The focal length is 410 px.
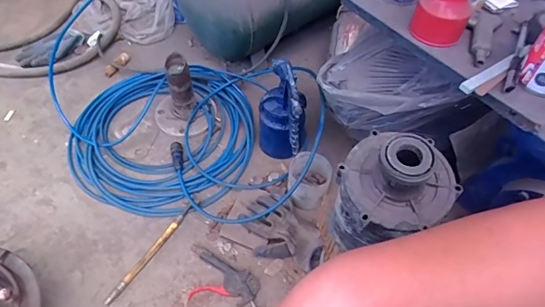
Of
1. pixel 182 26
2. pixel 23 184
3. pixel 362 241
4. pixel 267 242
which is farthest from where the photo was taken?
pixel 182 26

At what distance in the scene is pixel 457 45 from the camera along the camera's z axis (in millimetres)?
601

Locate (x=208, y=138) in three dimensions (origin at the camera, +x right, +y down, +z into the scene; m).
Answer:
(-0.161, -0.037, 1.032)

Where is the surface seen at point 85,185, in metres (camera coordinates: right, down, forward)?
(-0.425, 0.073, 0.937)

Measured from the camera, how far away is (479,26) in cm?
61.9

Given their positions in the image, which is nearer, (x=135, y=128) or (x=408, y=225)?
(x=408, y=225)

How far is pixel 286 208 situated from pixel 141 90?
531 millimetres

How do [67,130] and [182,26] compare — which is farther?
[182,26]

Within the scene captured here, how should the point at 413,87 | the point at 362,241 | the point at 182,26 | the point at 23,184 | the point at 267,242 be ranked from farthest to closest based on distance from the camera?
the point at 182,26
the point at 23,184
the point at 267,242
the point at 413,87
the point at 362,241

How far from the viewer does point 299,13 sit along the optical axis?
1132 millimetres

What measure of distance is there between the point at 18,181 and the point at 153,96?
37.2 centimetres

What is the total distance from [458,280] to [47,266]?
79.6cm

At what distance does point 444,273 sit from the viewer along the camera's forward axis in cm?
27.9

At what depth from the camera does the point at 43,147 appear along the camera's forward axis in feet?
3.335

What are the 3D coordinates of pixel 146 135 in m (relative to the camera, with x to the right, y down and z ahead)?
(-0.318, -0.046, 1.042)

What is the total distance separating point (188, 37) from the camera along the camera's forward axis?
4.330ft

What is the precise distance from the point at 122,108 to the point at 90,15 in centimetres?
50.5

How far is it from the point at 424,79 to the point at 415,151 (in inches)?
9.44

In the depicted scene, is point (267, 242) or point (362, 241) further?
point (267, 242)

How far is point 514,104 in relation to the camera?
0.539m

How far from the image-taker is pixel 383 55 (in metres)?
0.751

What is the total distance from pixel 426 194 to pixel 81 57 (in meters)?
1.056

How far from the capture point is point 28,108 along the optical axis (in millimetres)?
1099
